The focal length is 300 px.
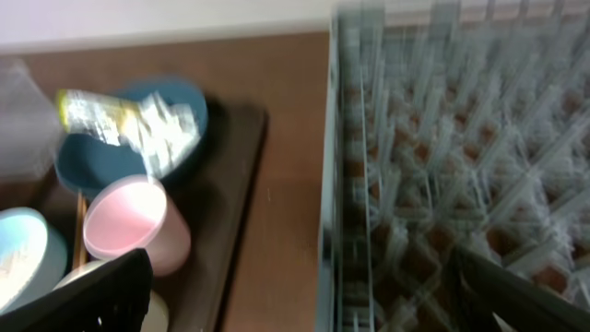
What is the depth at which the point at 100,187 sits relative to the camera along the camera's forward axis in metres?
0.386

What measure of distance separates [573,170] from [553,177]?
0.077 feet

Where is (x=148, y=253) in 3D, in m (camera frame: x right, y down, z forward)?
(-0.127, 0.078, 0.263)

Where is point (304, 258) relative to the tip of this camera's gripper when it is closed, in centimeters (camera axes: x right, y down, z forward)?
(1.3, 6.3, 21.6)

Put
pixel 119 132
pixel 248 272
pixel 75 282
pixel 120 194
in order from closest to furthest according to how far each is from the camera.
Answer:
1. pixel 75 282
2. pixel 120 194
3. pixel 248 272
4. pixel 119 132

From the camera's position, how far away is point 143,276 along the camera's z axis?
0.304 feet

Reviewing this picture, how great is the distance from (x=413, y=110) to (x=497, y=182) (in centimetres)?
13.2

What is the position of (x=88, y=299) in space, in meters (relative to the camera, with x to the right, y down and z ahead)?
(-0.048, 0.032, 0.070)

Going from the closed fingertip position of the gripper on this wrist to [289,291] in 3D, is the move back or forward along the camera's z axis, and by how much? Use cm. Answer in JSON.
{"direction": "forward", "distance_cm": 19.9}

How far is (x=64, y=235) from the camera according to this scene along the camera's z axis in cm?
36.4

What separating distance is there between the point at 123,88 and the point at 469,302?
60.0 centimetres

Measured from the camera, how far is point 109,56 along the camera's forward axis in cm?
60.4

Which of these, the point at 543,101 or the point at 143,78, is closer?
the point at 543,101

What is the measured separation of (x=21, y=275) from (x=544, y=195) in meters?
0.563

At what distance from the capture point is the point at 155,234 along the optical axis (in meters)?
0.254

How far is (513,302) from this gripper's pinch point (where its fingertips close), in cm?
5.7

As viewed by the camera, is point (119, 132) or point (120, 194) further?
point (119, 132)

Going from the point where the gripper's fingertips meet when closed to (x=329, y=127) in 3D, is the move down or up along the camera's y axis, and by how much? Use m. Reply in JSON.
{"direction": "up", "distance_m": 0.069}

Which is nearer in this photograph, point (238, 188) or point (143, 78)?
point (238, 188)

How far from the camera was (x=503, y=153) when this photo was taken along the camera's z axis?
1.088ft

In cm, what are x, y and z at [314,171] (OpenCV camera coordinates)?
(2.8, 0.9, 37.2)

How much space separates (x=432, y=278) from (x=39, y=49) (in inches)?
34.23

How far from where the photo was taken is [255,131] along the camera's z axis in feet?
1.381

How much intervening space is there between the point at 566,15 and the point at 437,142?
0.250 m

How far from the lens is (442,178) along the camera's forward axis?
0.325 meters

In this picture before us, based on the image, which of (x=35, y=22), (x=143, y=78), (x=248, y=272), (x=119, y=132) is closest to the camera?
(x=248, y=272)

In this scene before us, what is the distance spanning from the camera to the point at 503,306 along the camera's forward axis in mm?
66
